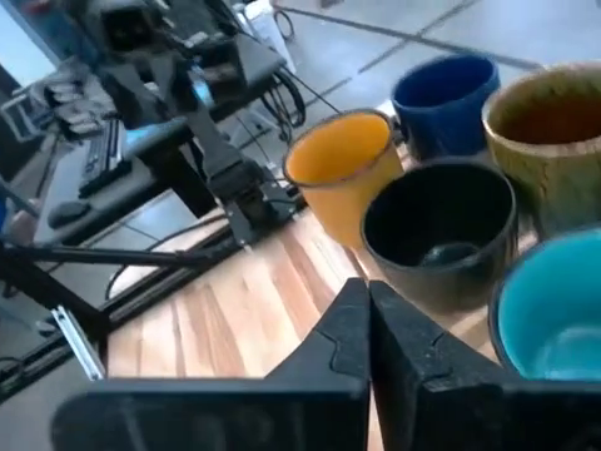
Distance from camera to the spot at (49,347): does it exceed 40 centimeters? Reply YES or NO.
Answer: YES
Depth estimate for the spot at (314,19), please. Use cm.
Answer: 478.4
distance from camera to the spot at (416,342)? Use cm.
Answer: 6.8
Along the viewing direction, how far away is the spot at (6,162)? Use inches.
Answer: 165.8
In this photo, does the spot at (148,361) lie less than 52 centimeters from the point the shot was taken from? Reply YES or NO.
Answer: NO
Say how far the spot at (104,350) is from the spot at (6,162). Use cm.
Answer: 438.1
